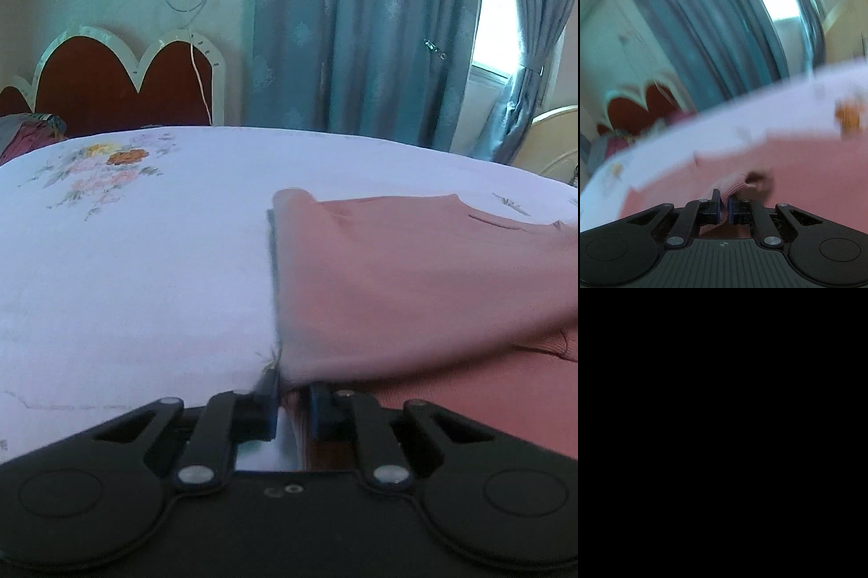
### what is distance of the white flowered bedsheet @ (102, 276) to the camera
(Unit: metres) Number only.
0.206

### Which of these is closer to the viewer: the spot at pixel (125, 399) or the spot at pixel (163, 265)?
spot at pixel (125, 399)

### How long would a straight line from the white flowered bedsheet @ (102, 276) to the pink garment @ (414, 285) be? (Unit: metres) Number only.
0.209

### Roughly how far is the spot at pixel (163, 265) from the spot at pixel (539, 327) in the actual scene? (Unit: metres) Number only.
0.261

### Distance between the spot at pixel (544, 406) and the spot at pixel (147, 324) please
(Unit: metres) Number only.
0.235

